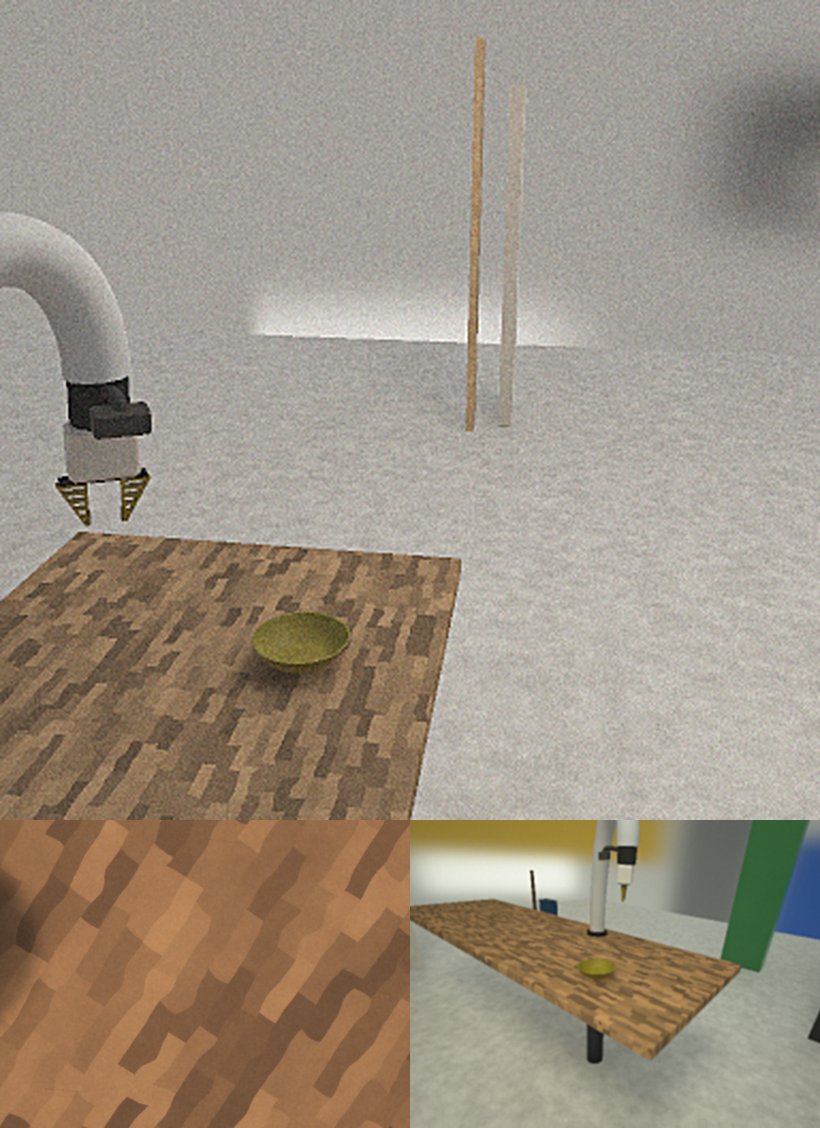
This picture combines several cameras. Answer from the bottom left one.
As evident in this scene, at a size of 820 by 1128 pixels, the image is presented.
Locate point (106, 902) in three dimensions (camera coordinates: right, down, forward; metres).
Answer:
(-0.058, -0.042, 0.297)

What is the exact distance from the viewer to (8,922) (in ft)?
0.980

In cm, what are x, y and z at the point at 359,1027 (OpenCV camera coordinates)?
(9.5, 3.3, 30.5)

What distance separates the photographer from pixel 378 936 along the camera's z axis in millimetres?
299

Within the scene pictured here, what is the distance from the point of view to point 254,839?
0.961 ft

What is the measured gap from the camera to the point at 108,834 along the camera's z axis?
29.3cm

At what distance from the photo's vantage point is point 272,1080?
0.309m

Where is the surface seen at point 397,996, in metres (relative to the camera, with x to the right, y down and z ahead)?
(0.118, 0.014, 0.303)

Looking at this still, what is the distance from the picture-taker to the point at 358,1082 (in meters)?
0.309

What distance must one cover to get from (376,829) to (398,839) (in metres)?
0.014

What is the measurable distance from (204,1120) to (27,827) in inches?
8.00

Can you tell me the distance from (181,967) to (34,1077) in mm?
112

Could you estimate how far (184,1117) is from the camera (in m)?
0.311

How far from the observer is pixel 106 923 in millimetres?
299

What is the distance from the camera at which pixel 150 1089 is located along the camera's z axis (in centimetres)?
30.9
